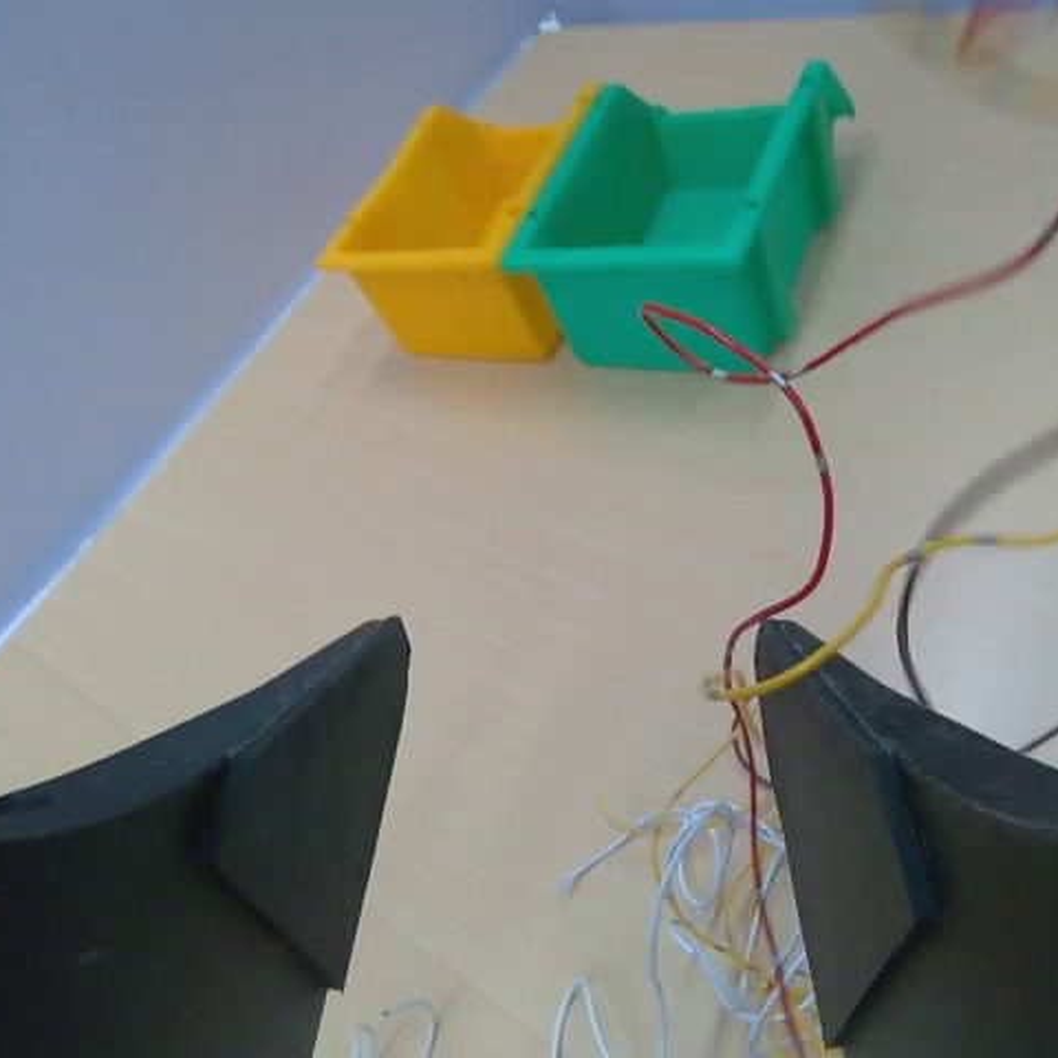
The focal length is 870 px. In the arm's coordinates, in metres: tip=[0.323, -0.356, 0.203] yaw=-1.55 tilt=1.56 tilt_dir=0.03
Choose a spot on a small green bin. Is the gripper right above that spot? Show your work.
Small green bin: pixel (693, 210)
Going straight down, the gripper lands at: (782, 911)
Error right in the image ≈ 0.000 m
Error up in the image ≈ 0.381 m
Image right, in the arm's axes = (cos(yaw), sin(yaw)) = (cos(-1.55), sin(-1.55)) = (0.021, -1.000)
Image up, in the arm's axes = (-sin(yaw), cos(yaw)) = (1.000, 0.021)
Move = error right × image right + error up × image up = 0.000 × (0.021, -1.000) + 0.381 × (1.000, 0.021) = (0.381, 0.008) m
New position = tip + move = (0.323, -0.356) + (0.381, 0.008) = (0.704, -0.348) m
Distance to move = √(0.381² + 0.008²) = 0.381 m
Lined up (within 0.02 m)? 0.381 ≥ 0.02, so no
